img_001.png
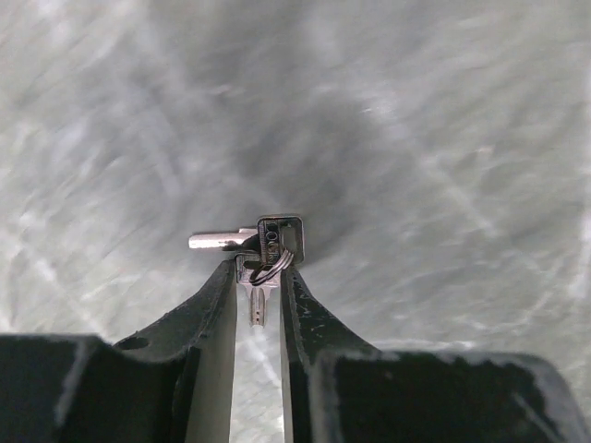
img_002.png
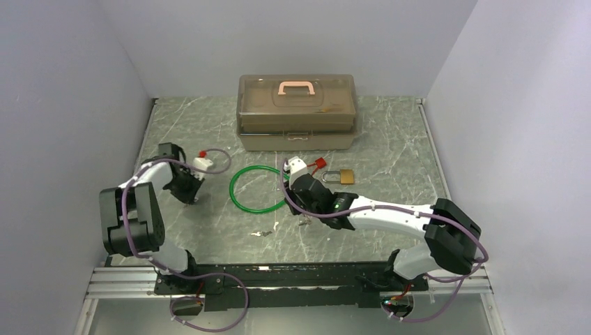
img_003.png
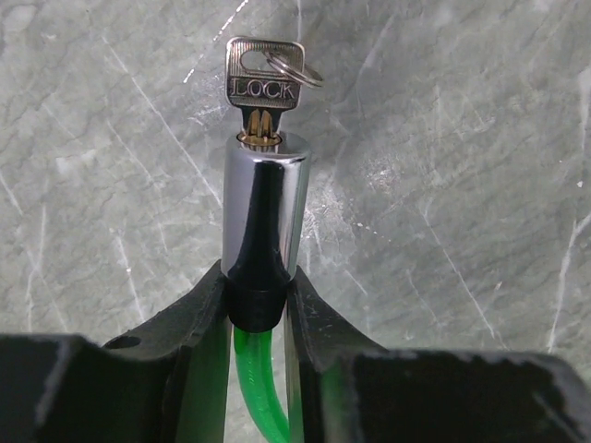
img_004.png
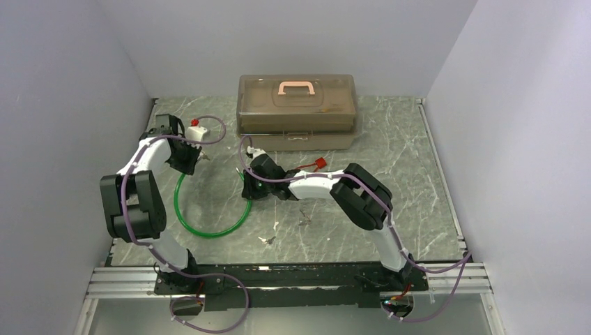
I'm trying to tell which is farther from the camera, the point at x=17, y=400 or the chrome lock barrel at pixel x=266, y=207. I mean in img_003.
the chrome lock barrel at pixel x=266, y=207
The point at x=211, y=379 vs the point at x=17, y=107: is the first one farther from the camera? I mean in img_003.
no
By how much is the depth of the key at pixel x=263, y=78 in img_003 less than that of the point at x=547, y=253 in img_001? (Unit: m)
0.049 m
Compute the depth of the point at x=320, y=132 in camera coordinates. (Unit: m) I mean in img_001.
about 0.123 m
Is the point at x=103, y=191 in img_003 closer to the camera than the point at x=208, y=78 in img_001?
no
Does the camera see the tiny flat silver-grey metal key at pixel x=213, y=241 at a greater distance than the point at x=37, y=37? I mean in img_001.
yes
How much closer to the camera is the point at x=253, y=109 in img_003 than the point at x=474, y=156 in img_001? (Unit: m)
0.024 m
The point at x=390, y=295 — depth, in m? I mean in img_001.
about 0.161 m
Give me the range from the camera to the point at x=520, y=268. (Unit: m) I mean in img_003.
about 0.209 m
